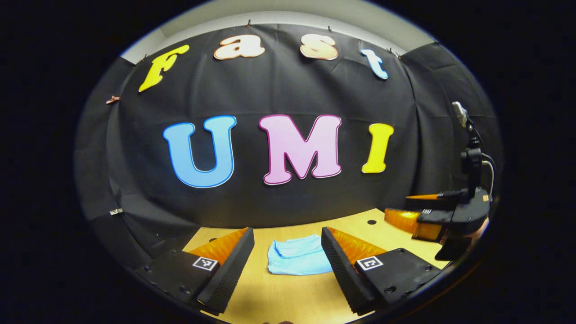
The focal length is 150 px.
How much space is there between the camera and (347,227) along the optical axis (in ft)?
2.243

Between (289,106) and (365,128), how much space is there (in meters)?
0.378

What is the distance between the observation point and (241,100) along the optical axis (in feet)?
1.624

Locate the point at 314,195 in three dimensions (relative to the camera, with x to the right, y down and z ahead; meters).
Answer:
(0.109, 0.162, 0.666)

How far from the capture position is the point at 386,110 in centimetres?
62.0

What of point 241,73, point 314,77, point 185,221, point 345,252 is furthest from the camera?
point 185,221

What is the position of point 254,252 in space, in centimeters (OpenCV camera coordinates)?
(-16.1, 43.5, 51.4)

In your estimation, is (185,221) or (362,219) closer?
(185,221)

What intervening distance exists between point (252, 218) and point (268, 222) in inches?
3.22

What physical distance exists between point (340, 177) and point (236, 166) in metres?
0.472

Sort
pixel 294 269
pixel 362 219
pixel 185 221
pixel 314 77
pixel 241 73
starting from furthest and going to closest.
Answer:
1. pixel 362 219
2. pixel 185 221
3. pixel 314 77
4. pixel 241 73
5. pixel 294 269

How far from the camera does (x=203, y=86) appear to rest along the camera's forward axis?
44.5cm

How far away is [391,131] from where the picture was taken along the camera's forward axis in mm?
658

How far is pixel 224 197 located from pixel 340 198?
1.860 feet

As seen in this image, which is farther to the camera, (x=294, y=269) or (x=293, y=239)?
(x=293, y=239)

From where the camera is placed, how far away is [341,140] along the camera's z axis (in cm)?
60.8

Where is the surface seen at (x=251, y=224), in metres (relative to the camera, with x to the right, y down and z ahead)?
(-0.202, 0.343, 0.663)

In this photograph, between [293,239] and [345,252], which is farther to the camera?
[293,239]

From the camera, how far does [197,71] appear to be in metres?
0.417

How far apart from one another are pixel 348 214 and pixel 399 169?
47.2 centimetres

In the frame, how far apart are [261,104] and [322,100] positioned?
255mm

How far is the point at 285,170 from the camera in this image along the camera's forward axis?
59.3cm

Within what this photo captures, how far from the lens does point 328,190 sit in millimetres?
674
